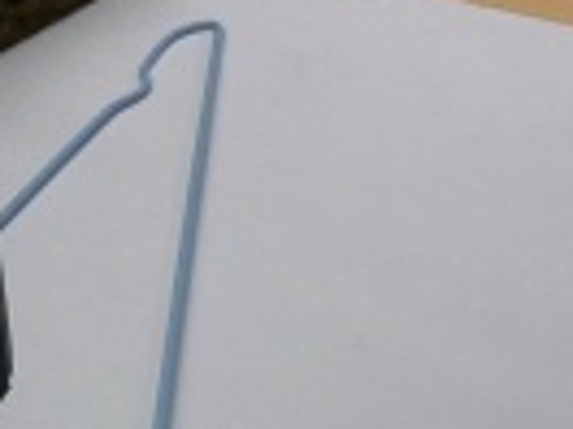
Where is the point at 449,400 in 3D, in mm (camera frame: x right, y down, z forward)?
(51, 58, 295)

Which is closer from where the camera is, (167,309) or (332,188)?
(167,309)

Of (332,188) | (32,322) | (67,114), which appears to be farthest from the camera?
(67,114)

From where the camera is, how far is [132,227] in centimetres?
39.4

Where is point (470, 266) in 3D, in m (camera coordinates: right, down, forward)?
(0.067, 0.019, 0.340)

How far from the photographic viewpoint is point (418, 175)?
388 millimetres

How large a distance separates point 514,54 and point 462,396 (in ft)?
0.689

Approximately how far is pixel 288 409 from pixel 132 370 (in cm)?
5.9

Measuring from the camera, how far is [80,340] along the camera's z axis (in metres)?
0.348

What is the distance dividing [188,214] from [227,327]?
7.1 centimetres

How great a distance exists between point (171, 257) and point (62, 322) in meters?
0.047

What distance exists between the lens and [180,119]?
1.492 feet

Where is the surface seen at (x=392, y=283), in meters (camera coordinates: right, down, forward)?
(0.039, 0.025, 0.341)

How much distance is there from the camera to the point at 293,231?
37.4cm

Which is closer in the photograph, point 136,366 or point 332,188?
point 136,366

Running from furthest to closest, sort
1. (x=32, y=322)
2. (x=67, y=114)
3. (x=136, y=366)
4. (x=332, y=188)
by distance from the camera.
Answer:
1. (x=67, y=114)
2. (x=332, y=188)
3. (x=32, y=322)
4. (x=136, y=366)

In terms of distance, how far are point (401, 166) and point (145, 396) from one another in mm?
144

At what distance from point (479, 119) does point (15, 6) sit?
277 mm

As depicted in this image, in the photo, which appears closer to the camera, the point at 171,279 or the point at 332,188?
the point at 171,279

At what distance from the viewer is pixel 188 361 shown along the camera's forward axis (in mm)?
329

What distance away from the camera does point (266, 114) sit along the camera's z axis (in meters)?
0.444

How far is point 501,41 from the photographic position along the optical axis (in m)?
0.460

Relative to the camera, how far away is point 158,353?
0.335m
